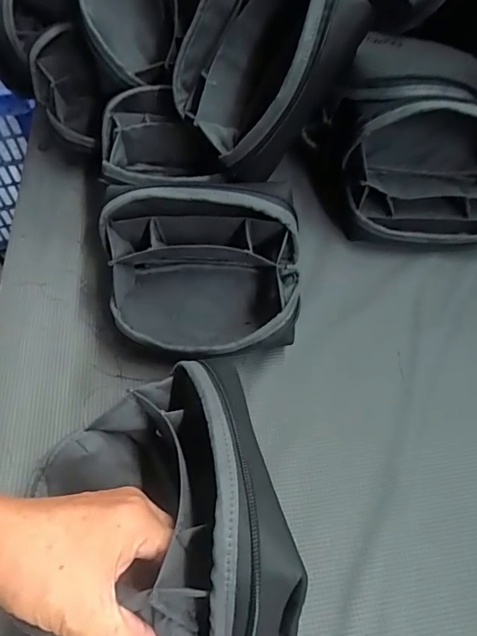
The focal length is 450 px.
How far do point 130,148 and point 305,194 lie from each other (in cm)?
19.5

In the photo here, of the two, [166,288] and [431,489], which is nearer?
[431,489]

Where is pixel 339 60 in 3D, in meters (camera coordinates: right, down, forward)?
(0.079, -0.198, 0.360)

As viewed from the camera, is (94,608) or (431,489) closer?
(94,608)

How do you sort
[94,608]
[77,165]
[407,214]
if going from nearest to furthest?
1. [94,608]
2. [407,214]
3. [77,165]

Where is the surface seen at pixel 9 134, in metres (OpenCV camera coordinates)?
(-0.684, -0.546, 1.429)

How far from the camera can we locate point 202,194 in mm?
373

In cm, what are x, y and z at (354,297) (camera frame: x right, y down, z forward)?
(11.8, -2.0, 45.7)

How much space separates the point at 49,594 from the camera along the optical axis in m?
0.193

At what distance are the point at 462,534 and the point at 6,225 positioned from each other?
1.739 meters

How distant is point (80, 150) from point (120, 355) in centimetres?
28.0

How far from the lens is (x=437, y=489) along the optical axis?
36.5 centimetres

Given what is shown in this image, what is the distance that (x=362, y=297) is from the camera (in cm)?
46.0

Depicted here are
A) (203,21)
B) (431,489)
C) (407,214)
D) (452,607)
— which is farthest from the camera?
(407,214)

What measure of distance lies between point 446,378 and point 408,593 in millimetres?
197

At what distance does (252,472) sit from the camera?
0.760ft

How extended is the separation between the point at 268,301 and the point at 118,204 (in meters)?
0.158

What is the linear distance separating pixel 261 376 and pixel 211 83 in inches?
10.27

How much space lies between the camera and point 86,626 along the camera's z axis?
0.635 feet

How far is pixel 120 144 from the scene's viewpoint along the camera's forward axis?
46.6cm

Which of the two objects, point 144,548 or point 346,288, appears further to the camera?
point 346,288

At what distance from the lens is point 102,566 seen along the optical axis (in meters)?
0.204

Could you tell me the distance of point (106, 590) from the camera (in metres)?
0.202
